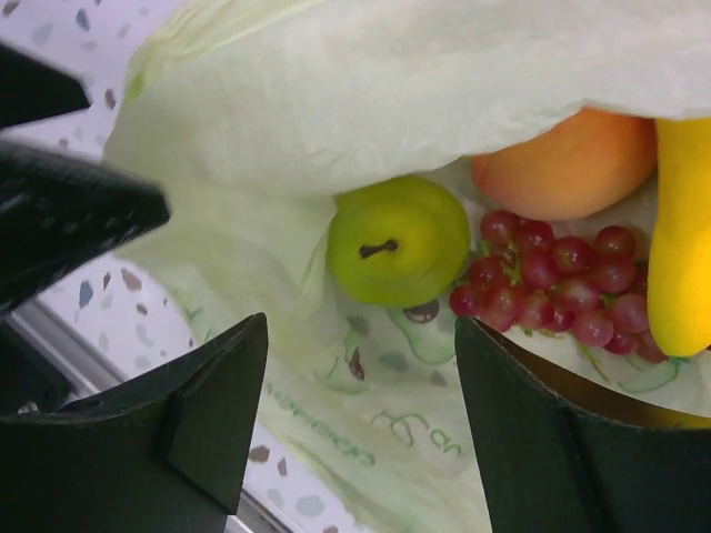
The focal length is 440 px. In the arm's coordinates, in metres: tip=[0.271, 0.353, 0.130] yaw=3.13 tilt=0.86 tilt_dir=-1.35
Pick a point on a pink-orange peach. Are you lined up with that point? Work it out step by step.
Pink-orange peach: pixel (567, 161)
Going straight down, the gripper lands at: (397, 303)
Offset right in the picture ≈ 0.073 m
Offset up in the picture ≈ 0.062 m
Picture right, in the arm's axes = (cos(yaw), sin(yaw)) = (cos(3.13), sin(3.13)) = (-1.000, 0.012)
Picture up, in the arm's axes = (-sin(yaw), cos(yaw)) = (-0.012, -1.000)
Move = offset right × picture right + offset up × picture up = 0.073 × (-1.000, 0.012) + 0.062 × (-0.012, -1.000) = (-0.074, -0.061) m
Goal = tip + move = (0.271, 0.353) + (-0.074, -0.061) = (0.197, 0.292) m
Distance to move = √((-0.074)² + (-0.061)²) = 0.096 m
Lined up (within 0.02 m)? 0.096 ≥ 0.02, so no
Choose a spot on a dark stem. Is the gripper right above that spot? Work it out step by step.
Dark stem: pixel (373, 250)
Going straight down, the gripper lands at: (397, 303)
Offset right in the picture ≈ -0.007 m
Offset up in the picture ≈ 0.026 m
Picture right, in the arm's axes = (cos(yaw), sin(yaw)) = (cos(3.13), sin(3.13)) = (-1.000, 0.012)
Picture up, in the arm's axes = (-sin(yaw), cos(yaw)) = (-0.012, -1.000)
Move = offset right × picture right + offset up × picture up = -0.007 × (-1.000, 0.012) + 0.026 × (-0.012, -1.000) = (0.007, -0.026) m
Goal = tip + move = (0.271, 0.353) + (0.007, -0.026) = (0.278, 0.327) m
Distance to move = √(0.007² + (-0.026)²) = 0.027 m
Lined up (within 0.02 m)? 0.027 ≥ 0.02, so no
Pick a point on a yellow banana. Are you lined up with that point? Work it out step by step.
Yellow banana: pixel (683, 243)
Going straight down, the gripper lands at: (397, 303)
Offset right in the picture ≈ 0.107 m
Offset up in the picture ≈ 0.028 m
Picture right, in the arm's axes = (cos(yaw), sin(yaw)) = (cos(3.13), sin(3.13)) = (-1.000, 0.012)
Picture up, in the arm's axes = (-sin(yaw), cos(yaw)) = (-0.012, -1.000)
Move = offset right × picture right + offset up × picture up = 0.107 × (-1.000, 0.012) + 0.028 × (-0.012, -1.000) = (-0.107, -0.027) m
Goal = tip + move = (0.271, 0.353) + (-0.107, -0.027) = (0.164, 0.326) m
Distance to move = √((-0.107)² + (-0.027)²) = 0.110 m
Lined up (within 0.02 m)? 0.110 ≥ 0.02, so no
